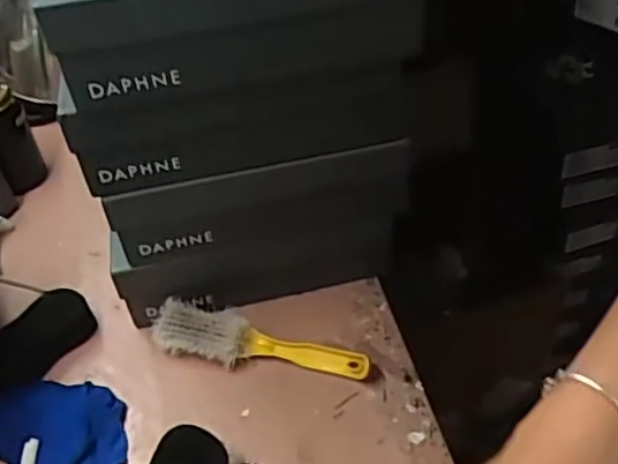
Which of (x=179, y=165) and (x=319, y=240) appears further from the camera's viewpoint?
(x=319, y=240)

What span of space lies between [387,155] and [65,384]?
15.90 inches

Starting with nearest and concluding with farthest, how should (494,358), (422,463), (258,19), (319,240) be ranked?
(258,19), (422,463), (319,240), (494,358)

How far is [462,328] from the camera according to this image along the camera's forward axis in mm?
1338

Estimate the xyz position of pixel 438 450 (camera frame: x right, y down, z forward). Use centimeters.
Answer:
(12.1, 20.3, 66.6)

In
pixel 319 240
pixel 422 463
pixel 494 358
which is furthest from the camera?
pixel 494 358

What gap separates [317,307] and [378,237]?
0.110 meters

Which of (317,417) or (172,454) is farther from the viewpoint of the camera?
(317,417)

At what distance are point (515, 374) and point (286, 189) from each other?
843 mm

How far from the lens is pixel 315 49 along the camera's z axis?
609 millimetres

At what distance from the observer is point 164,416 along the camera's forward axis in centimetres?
71.4

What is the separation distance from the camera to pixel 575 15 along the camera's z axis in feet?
3.773

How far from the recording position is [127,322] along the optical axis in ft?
2.632

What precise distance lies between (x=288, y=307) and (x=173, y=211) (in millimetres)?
182

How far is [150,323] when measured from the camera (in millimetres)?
789

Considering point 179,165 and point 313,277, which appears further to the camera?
point 313,277

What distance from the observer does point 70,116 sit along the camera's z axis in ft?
1.975

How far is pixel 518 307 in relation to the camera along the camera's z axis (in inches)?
52.29

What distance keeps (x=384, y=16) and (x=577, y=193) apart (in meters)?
0.685

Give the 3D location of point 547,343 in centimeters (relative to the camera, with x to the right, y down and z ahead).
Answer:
(46.2, 21.6, 138.9)

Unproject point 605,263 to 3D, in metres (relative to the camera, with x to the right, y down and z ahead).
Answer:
(0.543, 0.058, 1.309)

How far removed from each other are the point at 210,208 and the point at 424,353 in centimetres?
76.4

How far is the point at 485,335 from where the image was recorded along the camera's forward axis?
4.438 feet
